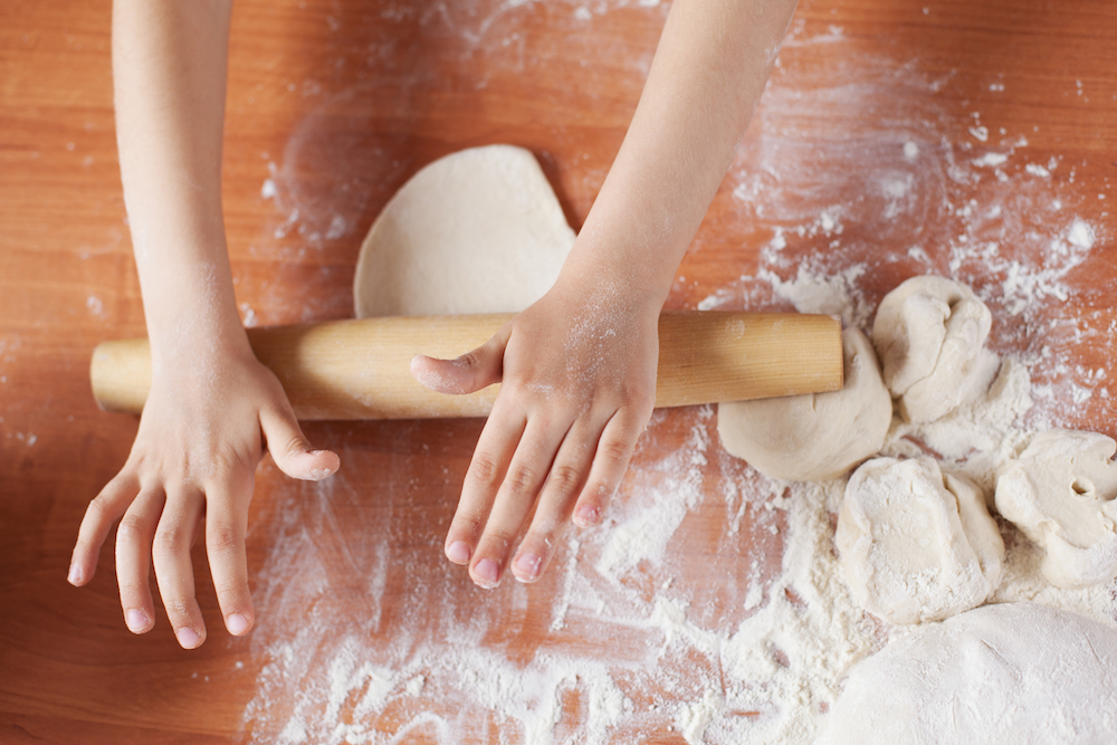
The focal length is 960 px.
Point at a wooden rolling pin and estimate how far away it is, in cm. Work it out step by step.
Position in the image: (391, 345)
Edges: (89, 373), (838, 356)
Size in the image = sqrt((838 - 89)^2 + (373 - 356)^2) = 749 px
True size ≈ 37.0 cm
Depth = focal length * true size / size in the image = 960 * 37.0 / 749 = 47.4 cm
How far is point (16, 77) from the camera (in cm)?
60.5
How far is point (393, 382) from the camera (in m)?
0.472
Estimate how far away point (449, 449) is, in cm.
52.2
